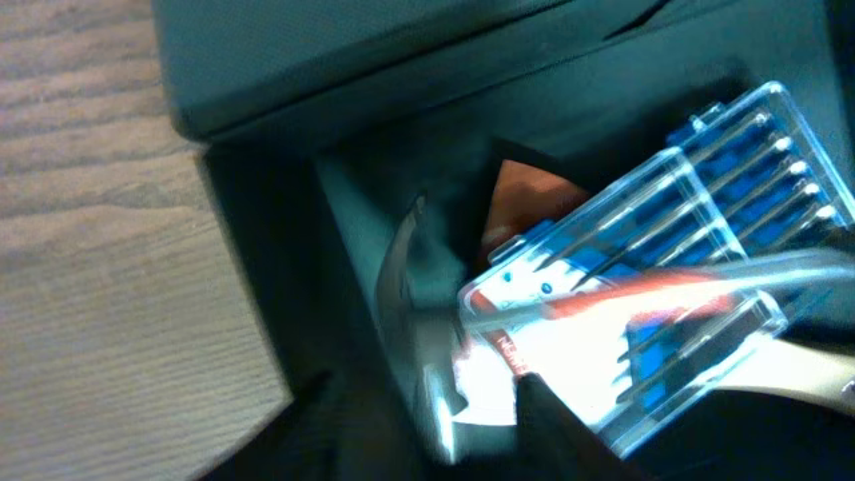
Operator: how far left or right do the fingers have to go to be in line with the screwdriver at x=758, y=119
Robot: right 4.4 inches
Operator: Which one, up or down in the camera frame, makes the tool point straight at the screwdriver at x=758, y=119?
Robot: up
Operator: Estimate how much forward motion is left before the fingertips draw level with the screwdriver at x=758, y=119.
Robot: 3.0 inches
